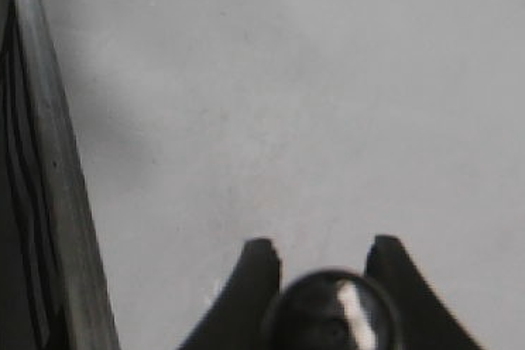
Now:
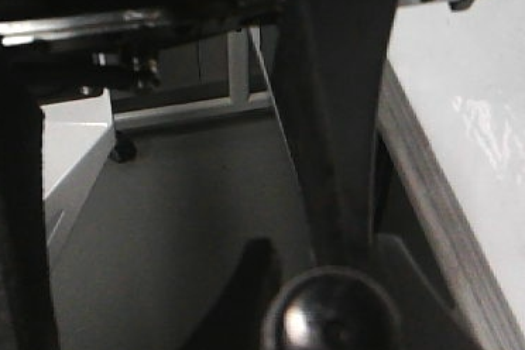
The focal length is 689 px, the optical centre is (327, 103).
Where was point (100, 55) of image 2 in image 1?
moved
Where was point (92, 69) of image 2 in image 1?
moved
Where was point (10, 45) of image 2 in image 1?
out of view
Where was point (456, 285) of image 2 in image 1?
out of view
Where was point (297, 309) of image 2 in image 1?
moved
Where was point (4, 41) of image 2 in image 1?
out of view
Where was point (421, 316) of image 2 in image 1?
on the gripper
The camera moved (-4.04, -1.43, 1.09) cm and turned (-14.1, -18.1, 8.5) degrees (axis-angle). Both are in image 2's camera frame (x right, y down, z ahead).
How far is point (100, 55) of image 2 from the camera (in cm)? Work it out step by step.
In image 1: it moved, so can't triangulate
Estimated depth ~ 15.4 cm
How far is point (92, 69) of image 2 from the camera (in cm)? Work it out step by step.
In image 1: it moved, so can't triangulate
Estimated depth ~ 15.7 cm
